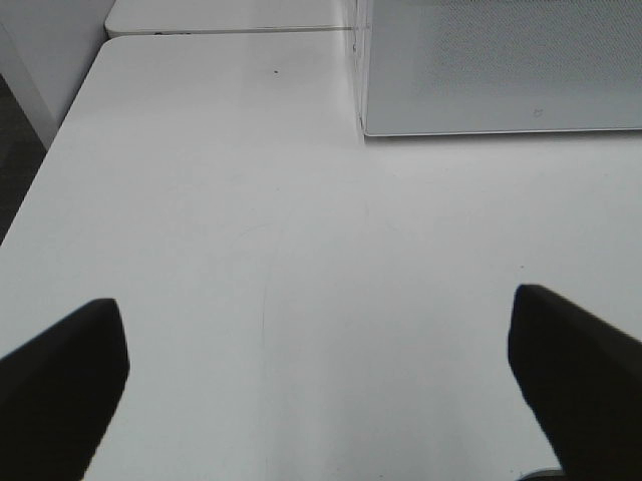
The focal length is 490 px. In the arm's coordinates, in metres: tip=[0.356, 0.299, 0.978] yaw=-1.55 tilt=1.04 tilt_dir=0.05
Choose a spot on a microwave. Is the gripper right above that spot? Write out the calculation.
Microwave: pixel (444, 65)
Spot straight below the gripper: below the picture
Error right in the picture ≈ 0.111 m
Error up in the picture ≈ 0.347 m
Picture right, in the arm's axes = (cos(yaw), sin(yaw)) = (cos(-1.55), sin(-1.55)) = (0.021, -1.000)
Picture up, in the arm's axes = (-sin(yaw), cos(yaw)) = (1.000, 0.021)
Move = error right × picture right + error up × picture up = 0.111 × (0.021, -1.000) + 0.347 × (1.000, 0.021) = (0.349, -0.104) m
Goal = tip + move = (0.356, 0.299) + (0.349, -0.104) = (0.705, 0.195) m
Length of the move = √(0.349² + (-0.104)²) = 0.364 m
Lined up (within 0.02 m)? 0.364 ≥ 0.02, so no
